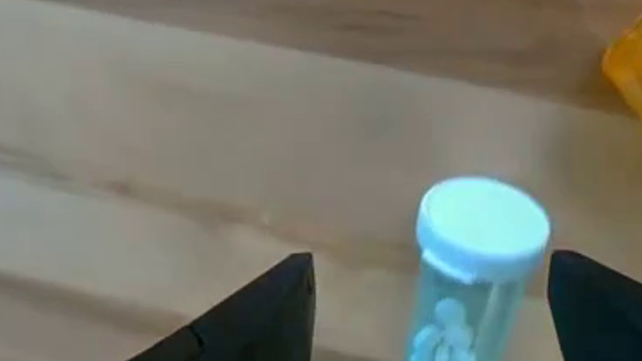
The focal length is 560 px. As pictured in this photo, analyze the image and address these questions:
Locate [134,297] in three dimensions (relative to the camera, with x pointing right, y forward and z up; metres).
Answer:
(-0.055, 0.176, -0.035)

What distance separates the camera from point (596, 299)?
0.271 ft

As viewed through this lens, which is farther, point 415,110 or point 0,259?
point 0,259

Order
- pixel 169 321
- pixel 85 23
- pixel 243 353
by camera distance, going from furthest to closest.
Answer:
pixel 169 321
pixel 85 23
pixel 243 353

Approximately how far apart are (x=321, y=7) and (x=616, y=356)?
0.083 metres

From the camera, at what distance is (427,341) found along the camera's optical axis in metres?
0.138

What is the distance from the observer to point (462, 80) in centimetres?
11.5

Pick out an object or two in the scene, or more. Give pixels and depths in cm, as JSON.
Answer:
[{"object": "white cap", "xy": [484, 224], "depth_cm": 11.7}]

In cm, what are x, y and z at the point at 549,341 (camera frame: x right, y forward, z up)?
(6.1, 14.4, -4.3)

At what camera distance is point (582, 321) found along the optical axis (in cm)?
8.8

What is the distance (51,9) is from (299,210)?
72 millimetres

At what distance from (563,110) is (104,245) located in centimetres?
12.8

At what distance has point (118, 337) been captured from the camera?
18.8 centimetres

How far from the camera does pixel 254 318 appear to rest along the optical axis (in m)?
0.077

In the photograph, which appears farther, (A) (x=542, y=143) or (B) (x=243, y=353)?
(A) (x=542, y=143)

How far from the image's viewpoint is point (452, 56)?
0.113m

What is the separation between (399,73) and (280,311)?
0.195 feet

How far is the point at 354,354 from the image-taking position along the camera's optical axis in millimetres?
165
